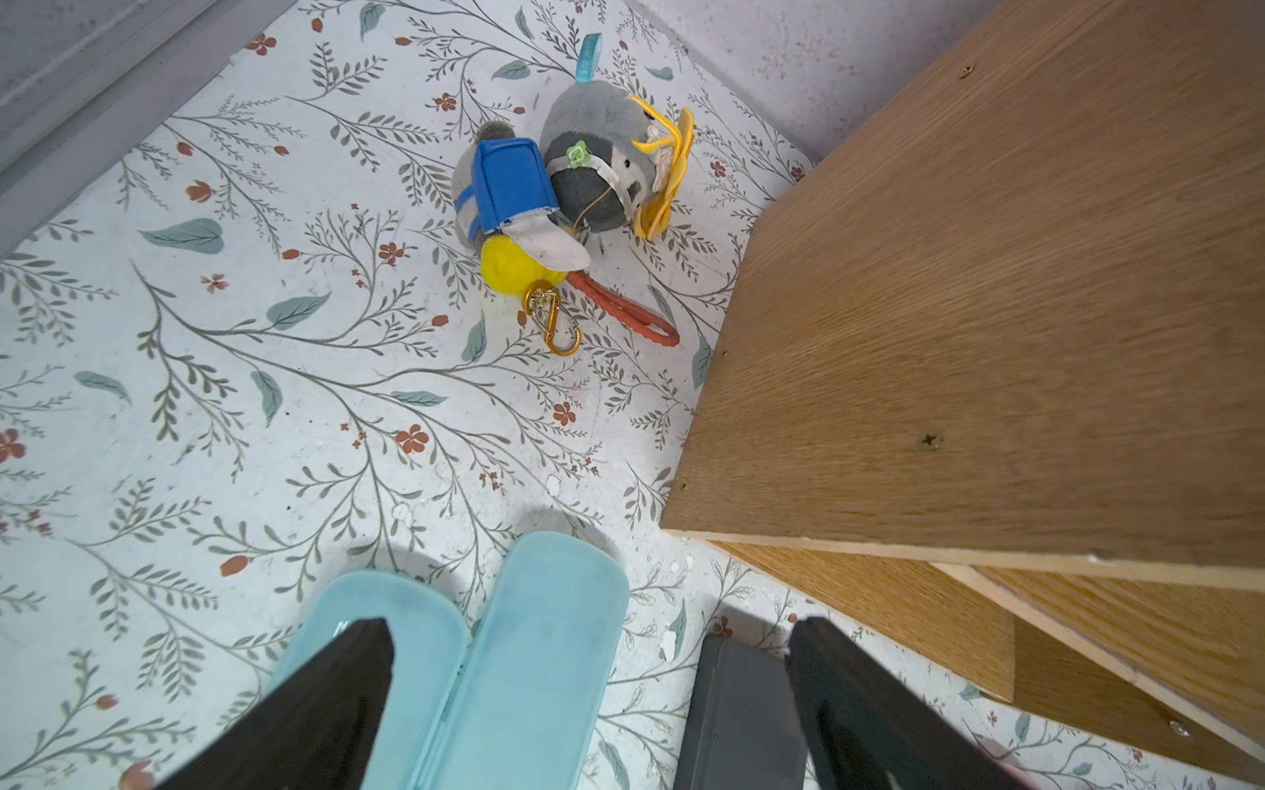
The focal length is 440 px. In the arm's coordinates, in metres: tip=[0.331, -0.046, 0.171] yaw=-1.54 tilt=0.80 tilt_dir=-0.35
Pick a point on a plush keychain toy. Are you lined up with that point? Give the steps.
Plush keychain toy: at (582, 185)
Spot straight below the gripper: (500, 568)
Offset right in the image ≈ 0.031 m
Offset up in the image ≈ 0.201 m
Image right, in the arm's axes = (cos(yaw), sin(yaw)) = (cos(-1.54), sin(-1.54)) = (0.031, -1.000)
Image up, in the arm's axes = (-sin(yaw), cos(yaw)) = (1.000, 0.031)
Move = offset right × image right + offset up × image up = 0.031 × (0.031, -1.000) + 0.201 × (1.000, 0.031) = (0.202, -0.025) m
Goal = tip + move = (0.331, -0.046) + (0.202, -0.025) = (0.533, -0.071) m
Length of the move = √(0.202² + (-0.025)²) = 0.204 m
Lined up (within 0.02 m)? 0.204 ≥ 0.02, so no
